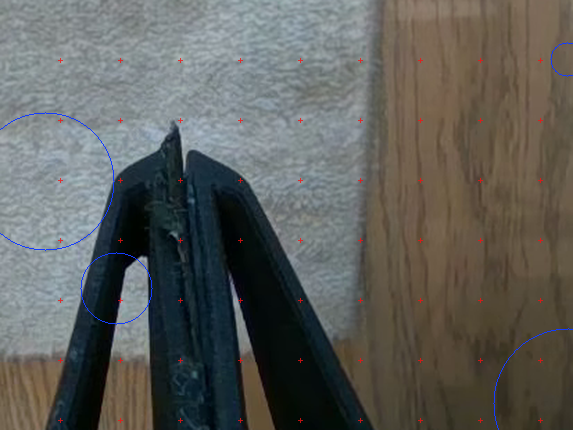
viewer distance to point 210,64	473 mm
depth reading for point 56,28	457 mm
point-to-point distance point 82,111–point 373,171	165 mm
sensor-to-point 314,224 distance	503 mm
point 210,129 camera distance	480 mm
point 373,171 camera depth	519 mm
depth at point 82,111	470 mm
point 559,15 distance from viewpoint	511 mm
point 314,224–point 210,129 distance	78 mm
